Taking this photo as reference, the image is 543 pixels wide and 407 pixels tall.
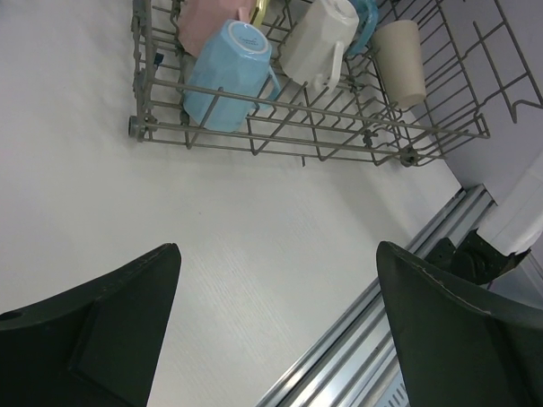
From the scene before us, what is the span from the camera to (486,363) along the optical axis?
0.069 meters

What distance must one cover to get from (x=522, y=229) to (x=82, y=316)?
0.503 meters

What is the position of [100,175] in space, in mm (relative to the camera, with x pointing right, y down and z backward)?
(-198, -33, -408)

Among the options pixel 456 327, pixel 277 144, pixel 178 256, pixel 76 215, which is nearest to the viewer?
pixel 456 327

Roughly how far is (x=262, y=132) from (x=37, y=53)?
29.8 centimetres

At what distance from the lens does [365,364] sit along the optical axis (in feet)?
1.593

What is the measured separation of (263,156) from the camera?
0.522 m

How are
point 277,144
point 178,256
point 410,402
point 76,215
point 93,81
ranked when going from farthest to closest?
point 277,144 → point 93,81 → point 76,215 → point 178,256 → point 410,402

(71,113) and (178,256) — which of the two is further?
(71,113)

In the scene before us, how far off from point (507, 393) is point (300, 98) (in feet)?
1.829

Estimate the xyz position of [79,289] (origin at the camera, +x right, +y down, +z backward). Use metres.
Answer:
(-0.053, 0.024, -0.096)

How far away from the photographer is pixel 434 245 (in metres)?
0.632

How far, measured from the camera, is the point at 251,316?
1.426 feet

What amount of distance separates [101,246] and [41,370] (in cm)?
35.0

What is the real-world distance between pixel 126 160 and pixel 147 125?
0.278ft

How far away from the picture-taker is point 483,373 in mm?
70

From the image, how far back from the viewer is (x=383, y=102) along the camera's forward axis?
2.074 ft

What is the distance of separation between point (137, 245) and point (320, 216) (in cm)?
26.5

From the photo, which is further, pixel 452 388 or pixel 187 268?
pixel 187 268

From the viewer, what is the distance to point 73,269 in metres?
0.364

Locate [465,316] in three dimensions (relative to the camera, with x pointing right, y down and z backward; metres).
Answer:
(0.043, 0.025, -0.077)

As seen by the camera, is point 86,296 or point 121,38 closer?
point 86,296

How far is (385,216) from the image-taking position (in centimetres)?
59.8
